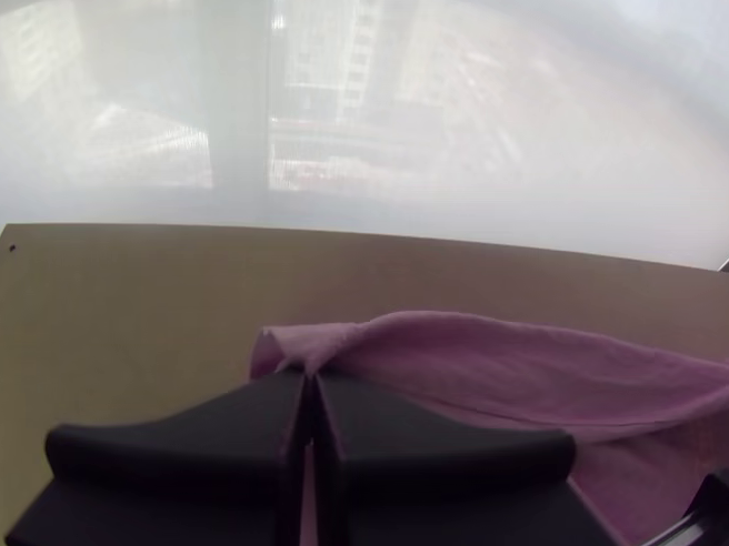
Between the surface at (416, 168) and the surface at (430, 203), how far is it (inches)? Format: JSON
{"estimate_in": 3.0}
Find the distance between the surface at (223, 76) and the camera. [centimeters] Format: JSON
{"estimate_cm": 37.4}
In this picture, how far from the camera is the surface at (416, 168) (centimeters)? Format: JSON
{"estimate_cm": 52.7}
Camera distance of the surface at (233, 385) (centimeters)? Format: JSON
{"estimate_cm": 19.8}
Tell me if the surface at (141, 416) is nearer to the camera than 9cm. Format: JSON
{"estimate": false}
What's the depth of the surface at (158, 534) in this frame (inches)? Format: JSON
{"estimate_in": 1.2}
